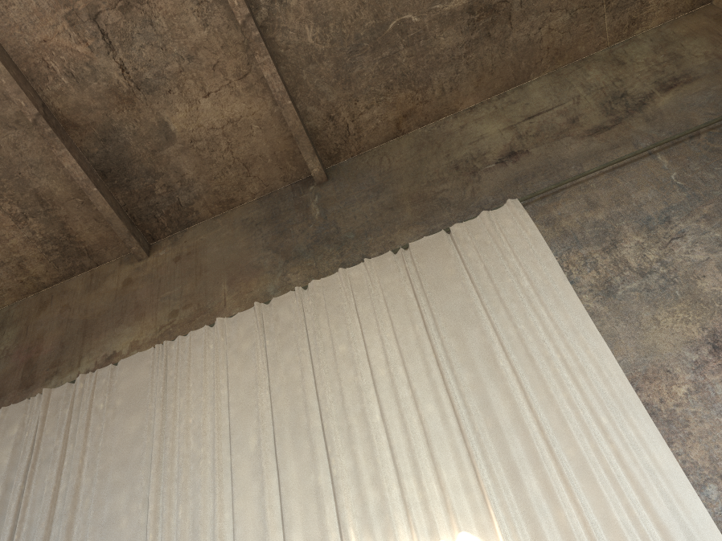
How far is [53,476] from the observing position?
8.37 m

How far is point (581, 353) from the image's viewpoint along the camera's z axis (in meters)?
6.99

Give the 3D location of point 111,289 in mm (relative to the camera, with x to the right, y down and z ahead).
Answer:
(-3998, 317, 11418)

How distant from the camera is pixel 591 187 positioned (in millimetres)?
9053

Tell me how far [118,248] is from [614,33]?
8.50m

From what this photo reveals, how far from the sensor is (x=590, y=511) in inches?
227

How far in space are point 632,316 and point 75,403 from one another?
704 centimetres

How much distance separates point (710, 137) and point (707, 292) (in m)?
2.65

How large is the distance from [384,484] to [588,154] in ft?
17.7

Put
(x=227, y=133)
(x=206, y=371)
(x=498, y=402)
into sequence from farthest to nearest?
(x=227, y=133)
(x=206, y=371)
(x=498, y=402)

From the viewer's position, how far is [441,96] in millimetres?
11343

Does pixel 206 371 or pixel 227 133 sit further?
pixel 227 133

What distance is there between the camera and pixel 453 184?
10.2 metres

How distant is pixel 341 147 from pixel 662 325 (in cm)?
611

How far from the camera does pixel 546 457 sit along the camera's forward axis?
625 centimetres

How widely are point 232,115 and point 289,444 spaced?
555 cm

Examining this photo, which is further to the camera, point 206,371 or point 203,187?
point 203,187

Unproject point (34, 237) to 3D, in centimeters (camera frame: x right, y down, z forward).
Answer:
(-524, -51, 1159)

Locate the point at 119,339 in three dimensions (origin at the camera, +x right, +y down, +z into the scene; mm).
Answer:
(-3535, 1012, 10326)

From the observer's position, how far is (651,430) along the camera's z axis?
6.11 metres

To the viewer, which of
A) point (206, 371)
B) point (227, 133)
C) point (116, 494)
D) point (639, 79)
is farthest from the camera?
point (227, 133)

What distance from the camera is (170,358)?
9.28 meters

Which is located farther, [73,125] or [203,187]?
[203,187]
